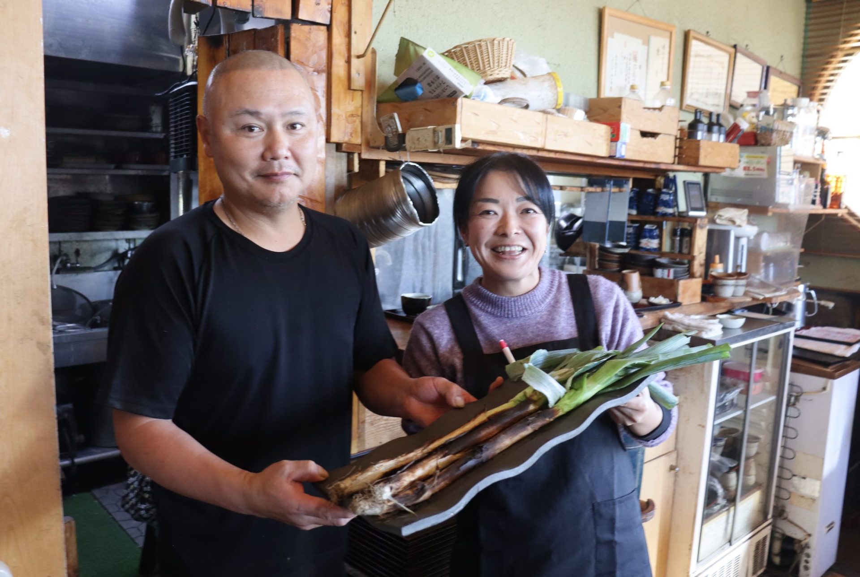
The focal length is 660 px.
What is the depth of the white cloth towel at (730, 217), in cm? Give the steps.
Endpoints: (713, 216), (747, 219)
Physical size ≈ 22.7 cm
Size in the image = √((747 − 713)² + (219 − 216)²) = 34 px
Depth = focal length × physical size ÷ size in the image = 660 × 22.7 ÷ 34 = 440.6 cm
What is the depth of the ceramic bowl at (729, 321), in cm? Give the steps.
Endpoints: (716, 316), (745, 320)
Physical size ≈ 14.1 cm
Size in the image = √((745 − 716)² + (320 − 316)²) = 29 px
Depth = focal length × physical size ÷ size in the image = 660 × 14.1 ÷ 29 = 320.9 cm
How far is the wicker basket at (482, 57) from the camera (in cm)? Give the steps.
Endpoints: (442, 53), (514, 53)
Physical size ≈ 28.9 cm
Size in the image = 514 − 442 = 72 px
Depth = focal length × physical size ÷ size in the image = 660 × 28.9 ÷ 72 = 264.9 cm
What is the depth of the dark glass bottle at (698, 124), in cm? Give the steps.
Endpoints: (698, 109), (697, 139)
Physical size ≈ 18.0 cm
Size in the image = √((698 − 697)² + (139 − 109)²) = 30 px
Depth = focal length × physical size ÷ size in the image = 660 × 18.0 ÷ 30 = 396.0 cm
